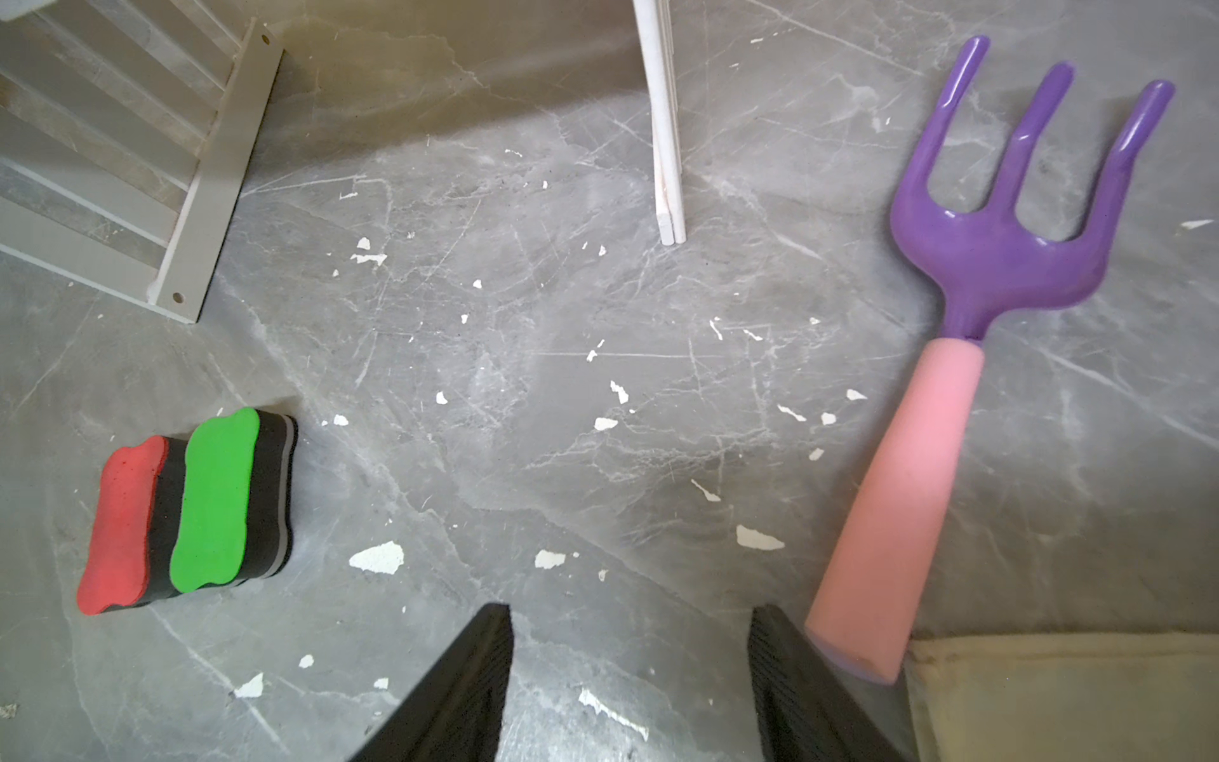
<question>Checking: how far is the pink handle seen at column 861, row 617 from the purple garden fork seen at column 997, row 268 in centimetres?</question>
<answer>12.3 centimeters</answer>
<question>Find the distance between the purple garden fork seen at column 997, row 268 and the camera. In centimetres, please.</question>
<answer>15.2 centimeters</answer>
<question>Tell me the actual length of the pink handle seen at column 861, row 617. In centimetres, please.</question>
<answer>10.3 centimeters</answer>
